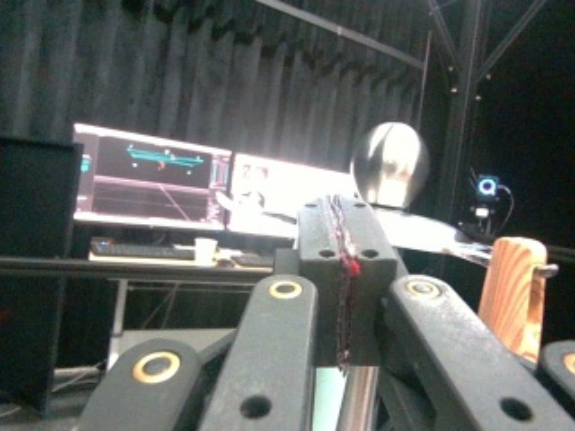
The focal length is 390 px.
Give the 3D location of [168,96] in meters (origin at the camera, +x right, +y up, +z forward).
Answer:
(-0.567, 0.568, 1.853)

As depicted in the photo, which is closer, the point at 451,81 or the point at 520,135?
the point at 520,135

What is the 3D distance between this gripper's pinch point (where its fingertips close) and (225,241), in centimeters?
157.9

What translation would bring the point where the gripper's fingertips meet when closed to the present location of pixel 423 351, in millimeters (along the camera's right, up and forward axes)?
(8, -14, -54)

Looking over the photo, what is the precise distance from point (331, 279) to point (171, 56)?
2.002m

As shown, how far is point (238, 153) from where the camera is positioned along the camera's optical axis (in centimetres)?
162.7

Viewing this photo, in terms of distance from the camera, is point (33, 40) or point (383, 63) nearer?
point (33, 40)

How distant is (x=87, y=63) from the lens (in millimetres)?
1696

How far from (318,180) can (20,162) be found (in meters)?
1.188

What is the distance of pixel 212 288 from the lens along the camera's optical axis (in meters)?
1.899

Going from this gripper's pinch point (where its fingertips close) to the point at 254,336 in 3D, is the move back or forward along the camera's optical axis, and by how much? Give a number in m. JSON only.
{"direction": "back", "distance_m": 0.051}

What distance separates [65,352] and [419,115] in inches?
73.01

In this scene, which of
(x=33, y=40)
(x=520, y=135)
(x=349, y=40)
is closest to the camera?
(x=520, y=135)

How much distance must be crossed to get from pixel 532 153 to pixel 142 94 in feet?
5.308

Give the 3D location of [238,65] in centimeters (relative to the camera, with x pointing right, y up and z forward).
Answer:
(-25.2, 76.7, 198.9)

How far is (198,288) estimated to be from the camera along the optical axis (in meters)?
1.869

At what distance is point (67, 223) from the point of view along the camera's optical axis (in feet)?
4.399

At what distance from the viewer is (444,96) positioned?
4.849 ft

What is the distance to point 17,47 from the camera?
62.23 inches

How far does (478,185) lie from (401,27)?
1464 millimetres

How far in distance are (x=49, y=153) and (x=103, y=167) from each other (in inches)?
7.43

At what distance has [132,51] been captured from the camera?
177.0cm

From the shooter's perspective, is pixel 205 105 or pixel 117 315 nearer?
pixel 117 315

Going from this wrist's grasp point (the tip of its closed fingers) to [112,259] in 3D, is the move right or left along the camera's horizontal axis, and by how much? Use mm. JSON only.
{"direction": "left", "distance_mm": 577}

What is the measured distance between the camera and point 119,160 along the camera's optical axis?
1418 millimetres

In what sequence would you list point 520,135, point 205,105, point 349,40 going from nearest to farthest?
point 520,135, point 205,105, point 349,40

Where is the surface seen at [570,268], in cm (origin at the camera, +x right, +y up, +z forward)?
(84.6, -15.8, 114.2)
